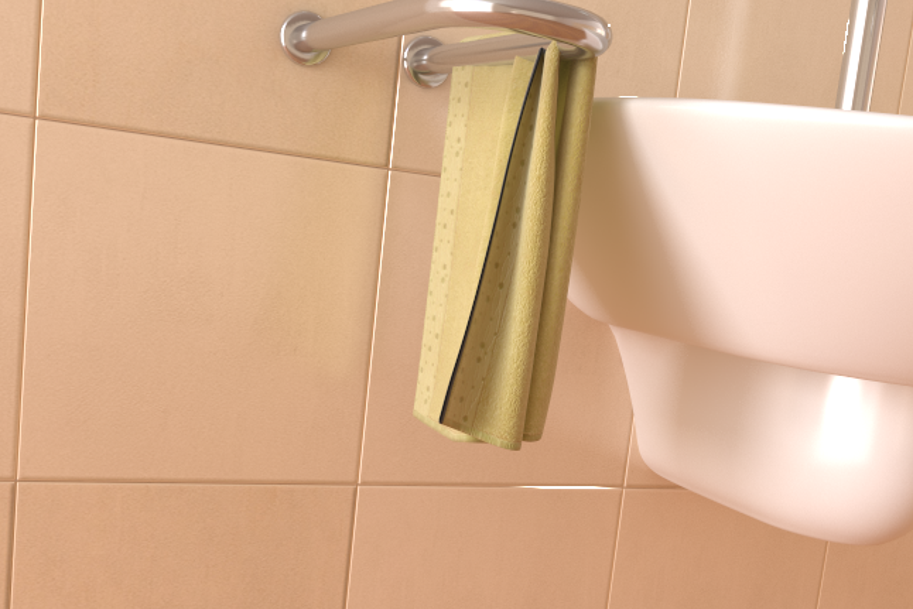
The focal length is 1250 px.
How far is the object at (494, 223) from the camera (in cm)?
91.0
